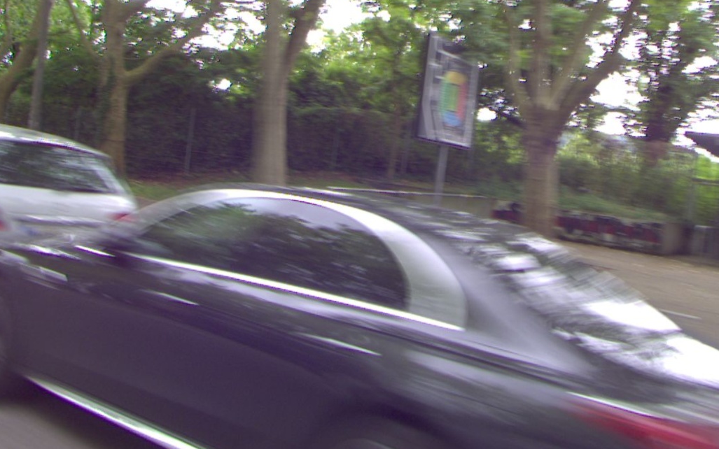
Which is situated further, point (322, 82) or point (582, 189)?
point (322, 82)

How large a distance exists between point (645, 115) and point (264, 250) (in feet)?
88.8

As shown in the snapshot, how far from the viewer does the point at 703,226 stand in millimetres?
20619

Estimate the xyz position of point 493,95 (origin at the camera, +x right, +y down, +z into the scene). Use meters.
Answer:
(5.25, -4.85, 26.43)

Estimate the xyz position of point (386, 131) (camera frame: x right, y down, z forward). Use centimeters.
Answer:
(97, -322, 2468)

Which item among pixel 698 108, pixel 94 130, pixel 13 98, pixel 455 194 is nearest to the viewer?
pixel 455 194

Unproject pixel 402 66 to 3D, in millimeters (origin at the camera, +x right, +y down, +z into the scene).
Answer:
(1807, -6325, 28255)

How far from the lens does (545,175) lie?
13089 mm

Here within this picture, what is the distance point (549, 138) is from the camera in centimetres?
1294

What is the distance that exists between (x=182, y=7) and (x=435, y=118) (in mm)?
10862

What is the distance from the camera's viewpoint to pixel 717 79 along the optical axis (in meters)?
22.1

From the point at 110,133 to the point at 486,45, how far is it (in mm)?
11797

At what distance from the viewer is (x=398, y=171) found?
2526 centimetres

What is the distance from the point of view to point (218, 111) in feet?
81.0

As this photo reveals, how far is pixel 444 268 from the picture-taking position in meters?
2.67

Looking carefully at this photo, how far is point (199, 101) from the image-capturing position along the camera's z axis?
979 inches

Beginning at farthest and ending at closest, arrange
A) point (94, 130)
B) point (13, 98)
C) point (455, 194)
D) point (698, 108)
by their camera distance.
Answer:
point (13, 98)
point (94, 130)
point (698, 108)
point (455, 194)

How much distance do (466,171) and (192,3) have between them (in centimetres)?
1107

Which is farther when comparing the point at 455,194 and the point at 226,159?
the point at 226,159

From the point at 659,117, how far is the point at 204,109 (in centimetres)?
1717

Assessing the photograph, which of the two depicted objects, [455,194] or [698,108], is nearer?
[455,194]

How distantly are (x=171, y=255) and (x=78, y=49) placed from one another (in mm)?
25602

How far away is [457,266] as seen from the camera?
2711mm
